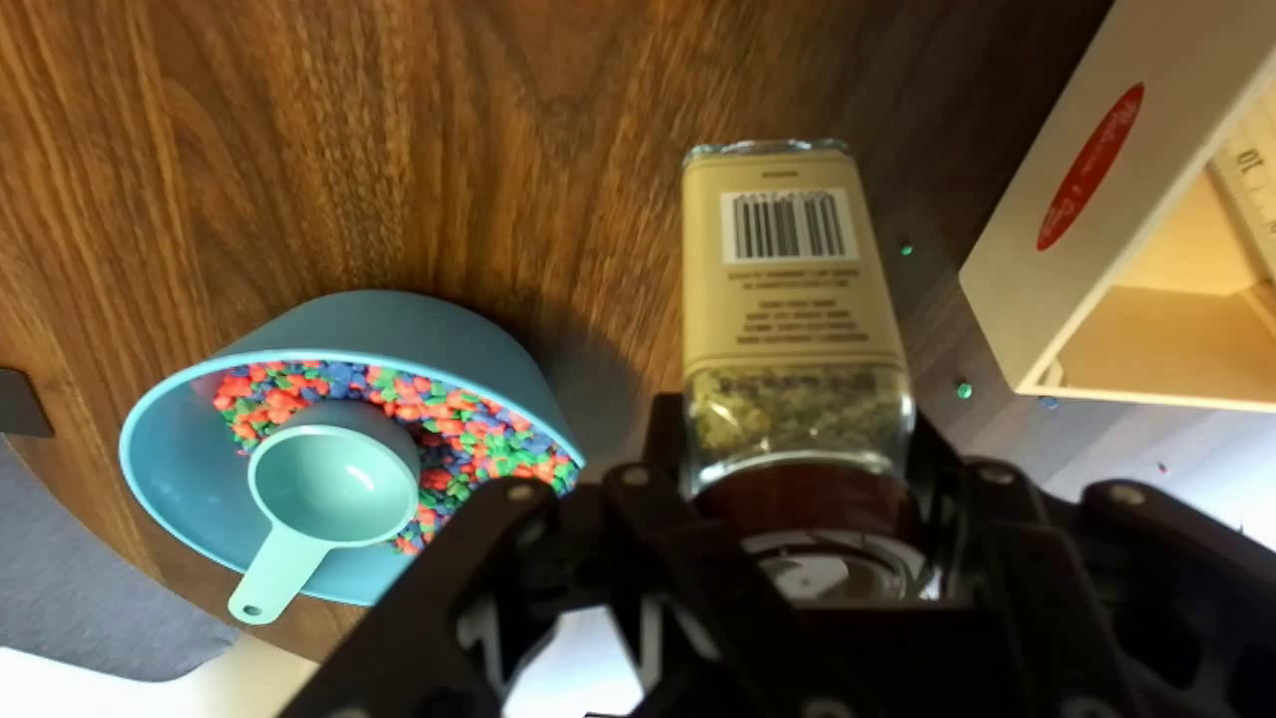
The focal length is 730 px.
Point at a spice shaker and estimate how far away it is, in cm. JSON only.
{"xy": [795, 372], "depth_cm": 13.7}
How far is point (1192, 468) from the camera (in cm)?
39.2
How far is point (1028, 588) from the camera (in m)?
0.089
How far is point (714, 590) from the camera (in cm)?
8.9
